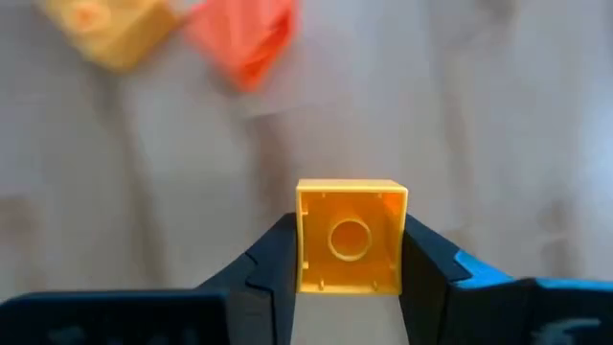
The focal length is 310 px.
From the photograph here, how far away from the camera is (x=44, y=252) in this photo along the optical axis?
0.124 meters

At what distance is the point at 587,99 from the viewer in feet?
0.447

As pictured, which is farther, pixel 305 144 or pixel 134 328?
pixel 305 144

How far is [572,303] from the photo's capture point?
36 mm

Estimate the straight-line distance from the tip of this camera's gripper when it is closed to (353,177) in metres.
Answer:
0.029

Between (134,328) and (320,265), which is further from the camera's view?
(320,265)

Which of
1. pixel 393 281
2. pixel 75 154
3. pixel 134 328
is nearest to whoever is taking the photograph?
pixel 134 328

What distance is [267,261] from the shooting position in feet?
0.234

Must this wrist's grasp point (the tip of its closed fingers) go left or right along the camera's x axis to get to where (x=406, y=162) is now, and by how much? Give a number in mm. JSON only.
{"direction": "right", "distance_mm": 29}

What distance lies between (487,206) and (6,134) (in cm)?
19.9

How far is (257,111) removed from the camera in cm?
12.7

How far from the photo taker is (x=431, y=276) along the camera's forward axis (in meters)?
0.068

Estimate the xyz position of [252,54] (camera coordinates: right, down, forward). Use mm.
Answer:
(-19, -38, 98)

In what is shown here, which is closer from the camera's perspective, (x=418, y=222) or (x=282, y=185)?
(x=418, y=222)

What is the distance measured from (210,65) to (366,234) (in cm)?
9.0

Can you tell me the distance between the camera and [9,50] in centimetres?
11.8

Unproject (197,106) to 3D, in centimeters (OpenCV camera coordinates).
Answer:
(-4.6, -2.7, 12.5)

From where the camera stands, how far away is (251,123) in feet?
0.416

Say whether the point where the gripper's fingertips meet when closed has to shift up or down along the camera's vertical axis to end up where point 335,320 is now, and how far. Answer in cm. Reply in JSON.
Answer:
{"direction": "down", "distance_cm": 4.5}

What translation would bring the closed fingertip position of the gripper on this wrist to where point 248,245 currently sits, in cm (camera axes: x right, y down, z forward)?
(-3.7, 1.2, 2.1)

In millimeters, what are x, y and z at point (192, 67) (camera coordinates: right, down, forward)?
(-48, -42, 124)

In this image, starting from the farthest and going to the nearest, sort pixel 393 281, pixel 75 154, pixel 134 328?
1. pixel 75 154
2. pixel 393 281
3. pixel 134 328

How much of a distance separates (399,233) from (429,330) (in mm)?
26

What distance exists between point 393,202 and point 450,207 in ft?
0.191

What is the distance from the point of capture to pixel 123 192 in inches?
4.92

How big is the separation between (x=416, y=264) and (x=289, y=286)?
34 mm

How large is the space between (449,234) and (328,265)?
70mm
